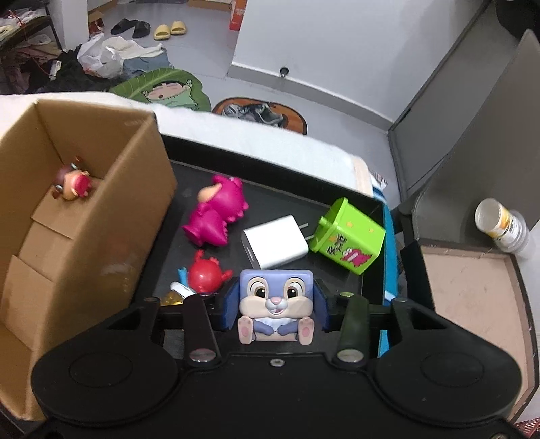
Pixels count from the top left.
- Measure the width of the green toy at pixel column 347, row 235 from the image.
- Best guess: 2.4 inches.
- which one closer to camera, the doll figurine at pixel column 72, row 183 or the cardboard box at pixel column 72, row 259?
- The cardboard box is closer.
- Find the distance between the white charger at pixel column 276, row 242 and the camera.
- Somewhere near 8.4 inches.
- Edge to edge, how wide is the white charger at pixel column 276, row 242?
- Close to 2.0 inches.
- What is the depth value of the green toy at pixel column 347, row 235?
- Roughly 7.9 inches from the viewpoint.
